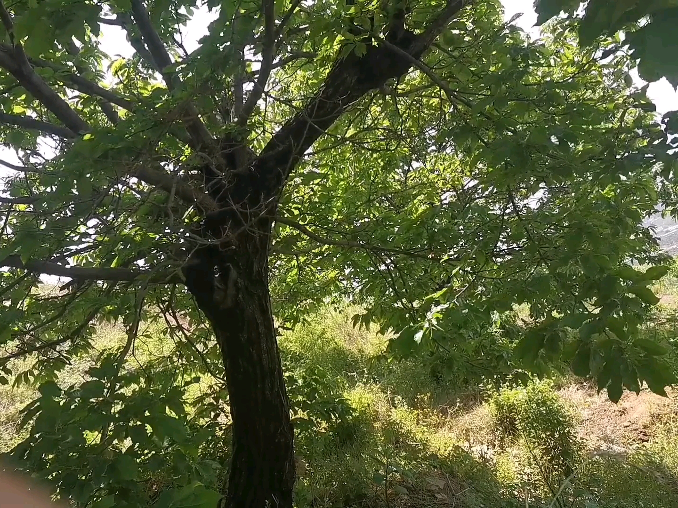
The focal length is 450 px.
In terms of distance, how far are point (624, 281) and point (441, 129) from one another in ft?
5.75

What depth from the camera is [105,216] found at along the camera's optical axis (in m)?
1.87

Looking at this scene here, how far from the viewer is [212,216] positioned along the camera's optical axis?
8.15 ft

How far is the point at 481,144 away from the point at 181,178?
4.94 feet

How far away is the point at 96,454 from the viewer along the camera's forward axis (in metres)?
1.20

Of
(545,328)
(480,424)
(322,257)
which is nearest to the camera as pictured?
(545,328)

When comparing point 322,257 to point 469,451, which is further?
point 469,451

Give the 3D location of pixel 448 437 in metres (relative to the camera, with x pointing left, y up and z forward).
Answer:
(-1.21, -2.06, 5.14)

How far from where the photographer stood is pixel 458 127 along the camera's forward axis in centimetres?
232

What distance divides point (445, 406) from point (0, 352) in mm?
5732

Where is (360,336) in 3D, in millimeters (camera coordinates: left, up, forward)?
(-401, -1616, 8810)

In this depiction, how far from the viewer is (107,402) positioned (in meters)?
1.24

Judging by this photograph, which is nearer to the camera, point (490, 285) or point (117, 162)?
point (117, 162)

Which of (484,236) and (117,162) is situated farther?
(484,236)

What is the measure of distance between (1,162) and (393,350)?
232cm

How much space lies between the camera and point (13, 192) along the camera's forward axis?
2430mm

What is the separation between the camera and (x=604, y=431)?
553cm

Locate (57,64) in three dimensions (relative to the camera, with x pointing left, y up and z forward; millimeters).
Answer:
(1293, 869, 1937)

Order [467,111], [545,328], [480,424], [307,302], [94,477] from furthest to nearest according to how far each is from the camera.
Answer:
[480,424] > [307,302] > [467,111] > [545,328] > [94,477]

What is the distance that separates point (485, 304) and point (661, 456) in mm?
4083

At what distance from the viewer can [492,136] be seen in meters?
2.19

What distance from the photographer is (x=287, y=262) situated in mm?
3948

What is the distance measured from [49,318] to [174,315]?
28.1 inches
